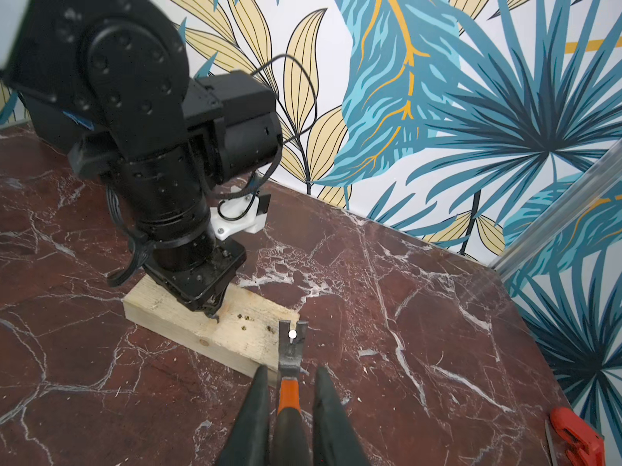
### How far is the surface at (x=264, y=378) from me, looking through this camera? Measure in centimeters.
8.5

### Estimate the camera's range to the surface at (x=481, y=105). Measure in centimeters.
55.1

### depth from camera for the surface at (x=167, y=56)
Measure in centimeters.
11.7

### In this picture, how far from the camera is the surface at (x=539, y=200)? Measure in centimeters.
63.8

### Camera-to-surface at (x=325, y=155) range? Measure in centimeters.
63.8

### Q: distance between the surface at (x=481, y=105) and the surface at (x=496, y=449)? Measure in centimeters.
54.3

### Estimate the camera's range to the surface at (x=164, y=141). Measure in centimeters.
14.1

